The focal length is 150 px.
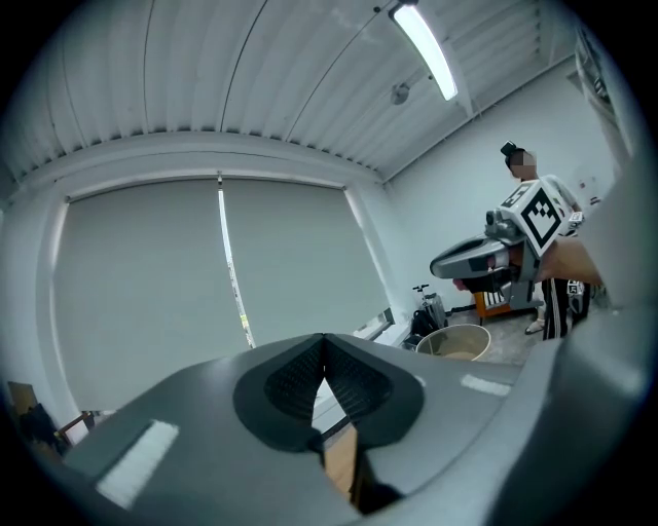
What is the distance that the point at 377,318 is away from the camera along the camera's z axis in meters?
2.17

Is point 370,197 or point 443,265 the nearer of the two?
point 443,265

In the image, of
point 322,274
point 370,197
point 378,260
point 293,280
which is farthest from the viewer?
point 370,197

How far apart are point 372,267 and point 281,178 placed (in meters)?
1.65

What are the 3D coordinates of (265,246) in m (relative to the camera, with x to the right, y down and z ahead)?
(-0.558, -0.135, 1.356)

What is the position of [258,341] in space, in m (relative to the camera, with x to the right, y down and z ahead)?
(-0.529, 0.627, 1.065)

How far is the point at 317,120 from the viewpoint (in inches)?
55.07

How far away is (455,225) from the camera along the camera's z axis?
2107mm

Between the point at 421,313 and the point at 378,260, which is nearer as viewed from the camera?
the point at 421,313

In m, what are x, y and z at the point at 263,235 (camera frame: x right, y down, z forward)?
(-0.588, -0.234, 1.374)

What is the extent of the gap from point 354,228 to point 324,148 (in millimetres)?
1213

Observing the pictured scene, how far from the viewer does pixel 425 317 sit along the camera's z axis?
5.762 ft

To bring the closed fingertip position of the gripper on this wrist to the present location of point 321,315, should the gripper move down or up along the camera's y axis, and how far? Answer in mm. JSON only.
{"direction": "down", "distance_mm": 476}

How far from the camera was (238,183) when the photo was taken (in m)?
1.38

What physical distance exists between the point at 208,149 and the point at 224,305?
1.43 m

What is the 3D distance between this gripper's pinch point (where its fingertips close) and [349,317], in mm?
1608

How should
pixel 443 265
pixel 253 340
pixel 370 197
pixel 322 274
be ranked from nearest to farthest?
pixel 443 265
pixel 253 340
pixel 322 274
pixel 370 197

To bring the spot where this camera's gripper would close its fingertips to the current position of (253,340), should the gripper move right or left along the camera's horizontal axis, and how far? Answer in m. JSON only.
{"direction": "left", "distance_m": 0.570}

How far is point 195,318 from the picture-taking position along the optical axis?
2.858 ft

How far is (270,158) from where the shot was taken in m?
1.47

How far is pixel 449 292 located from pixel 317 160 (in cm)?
295.2

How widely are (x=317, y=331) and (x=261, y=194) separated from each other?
1486 millimetres

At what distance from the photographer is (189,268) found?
945 mm

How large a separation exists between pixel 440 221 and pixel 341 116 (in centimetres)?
222.3

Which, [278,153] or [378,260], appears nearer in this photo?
[278,153]

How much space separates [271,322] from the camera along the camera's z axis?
1.17 metres

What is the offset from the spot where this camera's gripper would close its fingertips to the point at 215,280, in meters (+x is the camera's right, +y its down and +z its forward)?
(-0.862, 0.101, 0.925)
